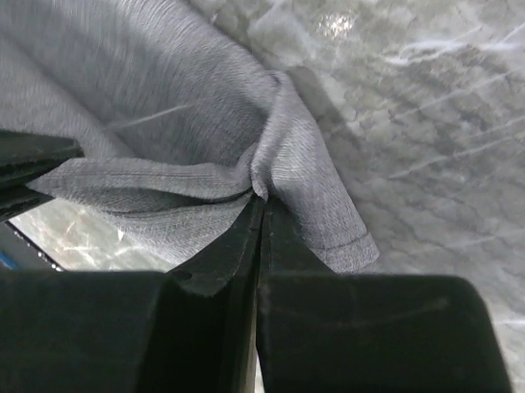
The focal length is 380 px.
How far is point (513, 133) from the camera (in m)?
0.110
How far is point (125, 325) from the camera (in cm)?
3.1
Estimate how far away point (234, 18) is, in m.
0.132
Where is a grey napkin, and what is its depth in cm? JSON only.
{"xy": [84, 51], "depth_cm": 15.4}
